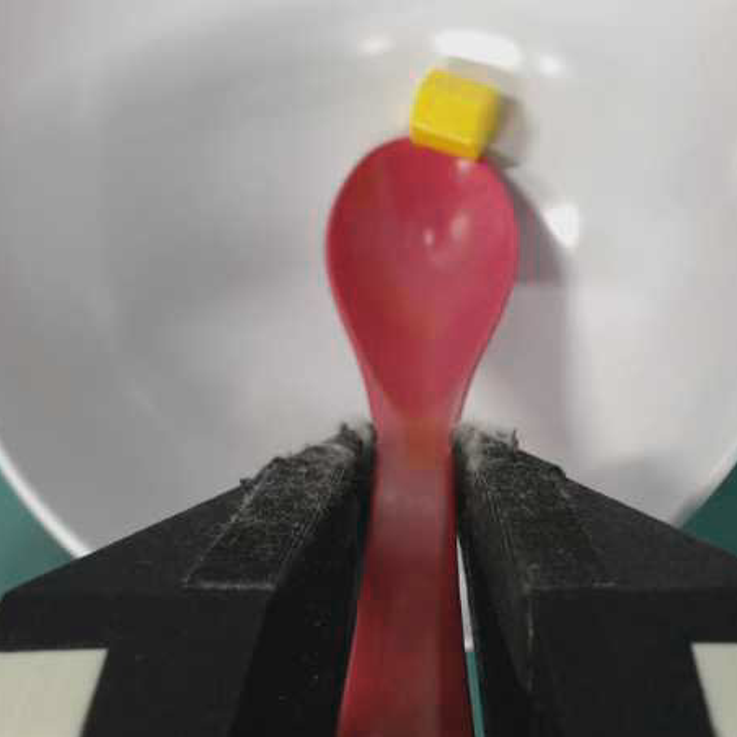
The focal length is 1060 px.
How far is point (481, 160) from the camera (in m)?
0.213
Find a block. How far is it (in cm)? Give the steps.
Position in the image: (455, 111)
Edges: (413, 101), (496, 127)
Span in pixels = sqrt((496 - 413)^2 + (127 - 101)^2) = 87 px
Actual span: about 1.8 cm
Depth = focal length * actual span / span in pixels = 1060 * 1.8 / 87 = 21.9 cm
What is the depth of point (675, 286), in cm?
20.0
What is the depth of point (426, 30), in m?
0.226
